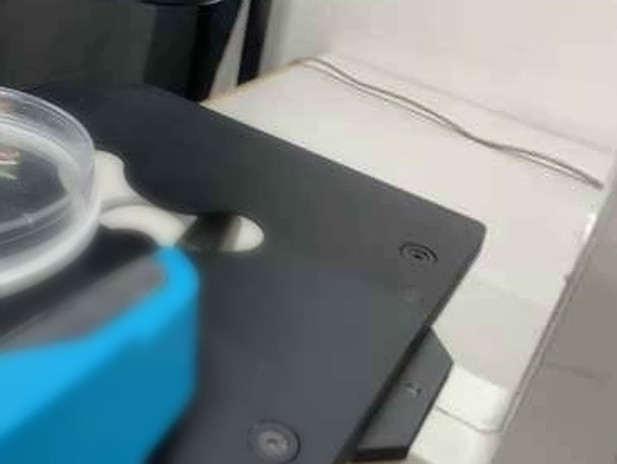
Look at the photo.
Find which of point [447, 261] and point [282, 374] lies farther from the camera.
point [447, 261]

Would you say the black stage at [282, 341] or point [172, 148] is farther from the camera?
point [172, 148]

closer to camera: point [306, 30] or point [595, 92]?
point [595, 92]

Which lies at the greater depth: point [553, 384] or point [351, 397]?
point [351, 397]

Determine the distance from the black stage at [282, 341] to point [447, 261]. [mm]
76

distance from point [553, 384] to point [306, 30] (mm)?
861

